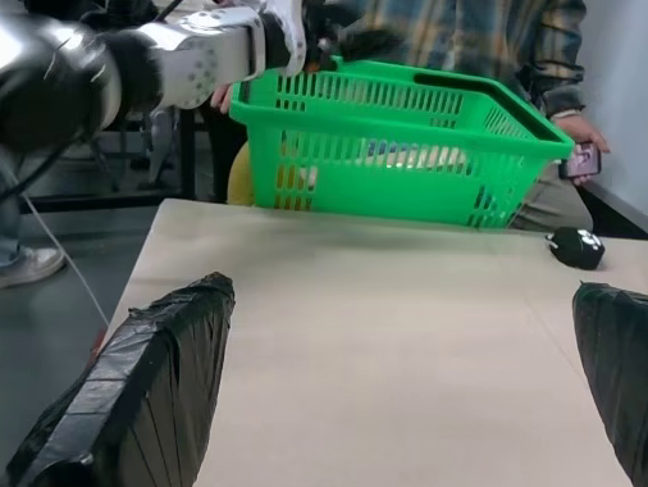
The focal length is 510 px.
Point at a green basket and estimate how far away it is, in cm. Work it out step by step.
Position in the image: (365, 139)
Edge pixels: (247, 127), (563, 158)
Size in the image = √((563 − 247)² + (158 − 127)²) = 318 px
Actual size ≈ 36.4 cm
Distance = focal length × actual size / size in the image = 510 × 36.4 / 318 = 58.4 cm
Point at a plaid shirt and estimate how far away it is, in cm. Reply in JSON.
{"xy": [491, 12], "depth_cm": 89.5}
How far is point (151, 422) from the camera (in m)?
0.062
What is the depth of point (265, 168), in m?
0.574
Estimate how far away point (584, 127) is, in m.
0.916
